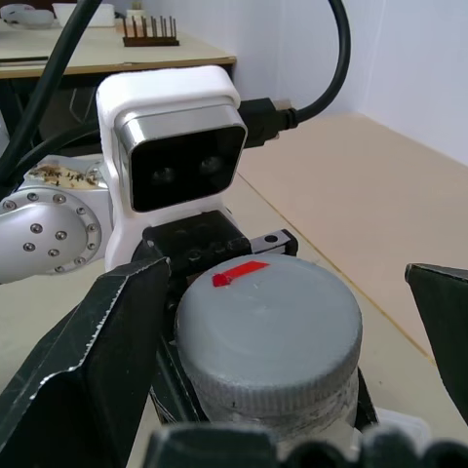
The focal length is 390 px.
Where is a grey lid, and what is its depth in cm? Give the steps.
Position in the image: (269, 341)
Edge pixels: (177, 344), (360, 323)
Size in pixels = √((360 − 177)² + (344 − 323)²) = 184 px
True size ≈ 4.6 cm
Depth = focal length × true size ÷ size in pixels = 390 × 4.6 ÷ 184 = 9.7 cm
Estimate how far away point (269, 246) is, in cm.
16.0
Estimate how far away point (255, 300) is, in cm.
10.4
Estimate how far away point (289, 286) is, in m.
0.109
